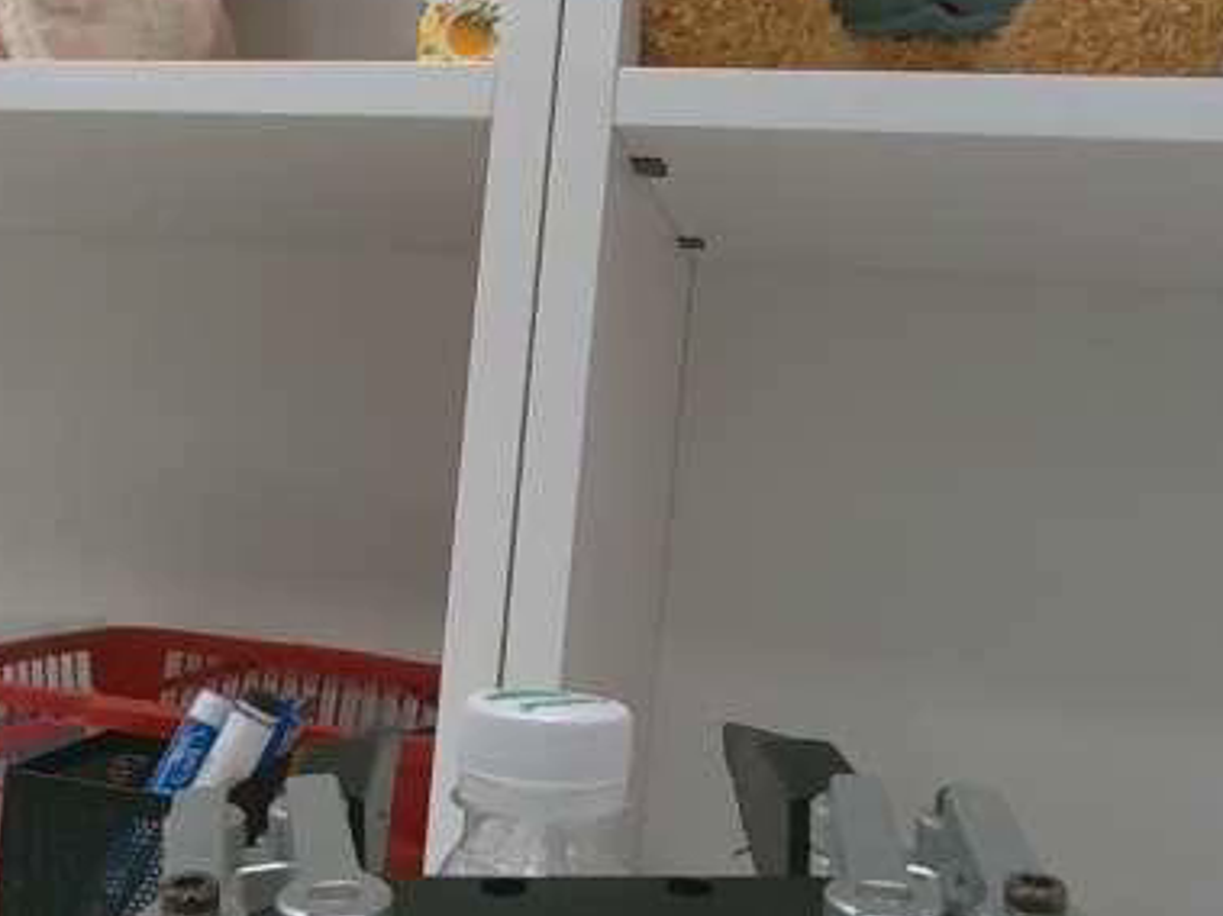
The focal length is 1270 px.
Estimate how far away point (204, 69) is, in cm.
42.0
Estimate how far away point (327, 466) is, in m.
0.660
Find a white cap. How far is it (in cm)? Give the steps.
Location: (543, 749)
Edge pixels: (456, 753), (630, 753)
Span in the image = 630 - 456 = 174 px
Physical span ~ 3.2 cm
Depth = focal length * physical span / span in the image = 1270 * 3.2 / 174 = 23.4 cm
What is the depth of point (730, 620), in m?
0.615
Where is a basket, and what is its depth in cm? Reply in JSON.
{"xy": [20, 701], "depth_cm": 49.4}
